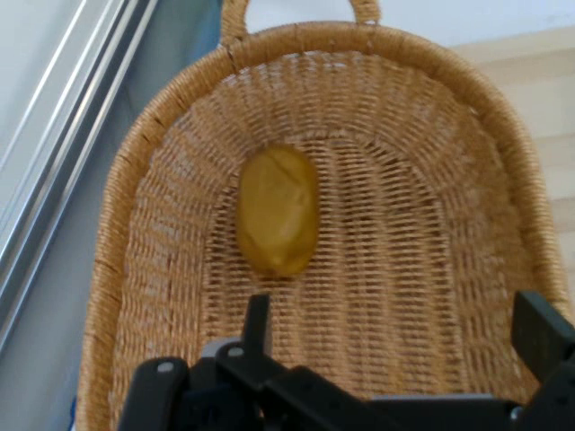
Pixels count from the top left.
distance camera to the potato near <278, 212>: 33.0 cm
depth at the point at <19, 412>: 47.2 cm
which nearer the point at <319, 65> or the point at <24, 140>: The point at <319, 65>
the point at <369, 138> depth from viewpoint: 40.0 cm
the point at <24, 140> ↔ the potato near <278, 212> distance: 28.0 cm
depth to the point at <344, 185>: 39.1 cm
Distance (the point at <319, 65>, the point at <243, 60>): 5.4 cm
